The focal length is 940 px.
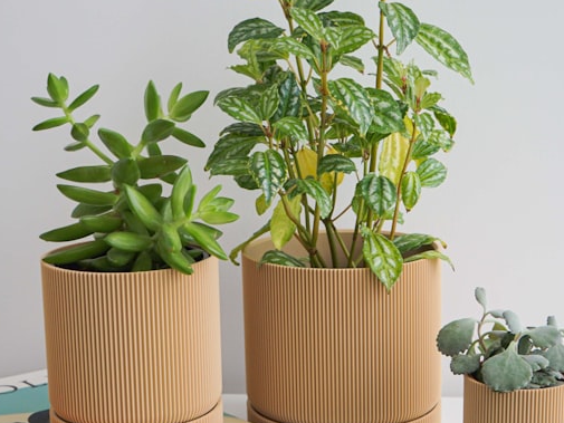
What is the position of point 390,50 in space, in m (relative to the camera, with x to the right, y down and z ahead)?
(0.12, -0.17, 1.00)

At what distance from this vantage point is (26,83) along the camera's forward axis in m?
1.09

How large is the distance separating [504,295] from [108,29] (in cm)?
54

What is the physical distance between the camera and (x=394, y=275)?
0.84 meters

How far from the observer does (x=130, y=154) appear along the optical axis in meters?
0.83

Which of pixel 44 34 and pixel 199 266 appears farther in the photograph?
pixel 44 34

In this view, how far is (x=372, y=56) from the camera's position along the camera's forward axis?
1017 mm

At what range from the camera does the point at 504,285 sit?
1.07m

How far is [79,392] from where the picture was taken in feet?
2.66

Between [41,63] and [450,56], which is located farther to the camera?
[41,63]

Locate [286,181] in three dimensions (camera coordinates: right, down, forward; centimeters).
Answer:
(0, -3, 85)

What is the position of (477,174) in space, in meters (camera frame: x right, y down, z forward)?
(0.22, -0.04, 1.05)

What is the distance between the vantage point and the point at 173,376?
81cm

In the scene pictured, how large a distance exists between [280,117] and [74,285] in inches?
9.4

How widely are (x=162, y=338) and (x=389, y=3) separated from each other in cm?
34

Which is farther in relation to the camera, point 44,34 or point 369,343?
point 44,34

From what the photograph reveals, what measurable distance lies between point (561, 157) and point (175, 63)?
0.44 meters

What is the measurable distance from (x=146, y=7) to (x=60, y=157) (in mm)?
198

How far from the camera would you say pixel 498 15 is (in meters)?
1.02

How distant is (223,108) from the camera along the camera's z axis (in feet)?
2.73

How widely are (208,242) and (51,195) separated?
38cm
